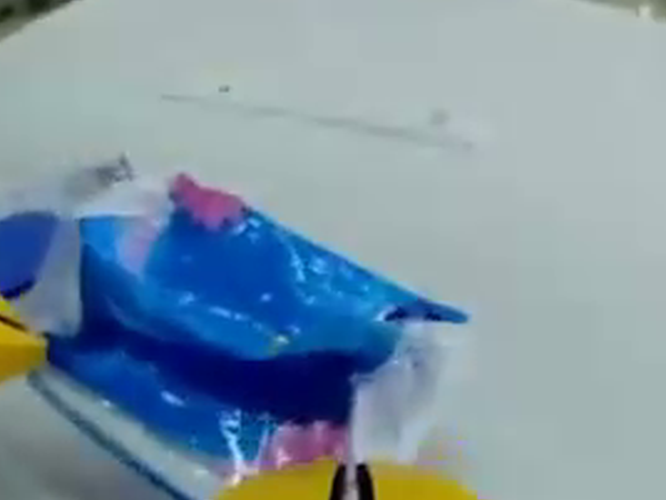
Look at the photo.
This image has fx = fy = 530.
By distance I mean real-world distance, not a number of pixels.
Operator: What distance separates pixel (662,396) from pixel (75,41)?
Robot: 0.742 meters
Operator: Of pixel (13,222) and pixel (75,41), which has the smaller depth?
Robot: pixel (13,222)
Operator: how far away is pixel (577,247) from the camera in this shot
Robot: 0.302 meters
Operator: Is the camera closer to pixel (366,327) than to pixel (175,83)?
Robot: yep
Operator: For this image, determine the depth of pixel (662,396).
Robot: 0.220 meters
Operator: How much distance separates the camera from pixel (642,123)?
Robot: 0.427 meters
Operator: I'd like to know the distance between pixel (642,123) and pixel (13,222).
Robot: 0.530 meters
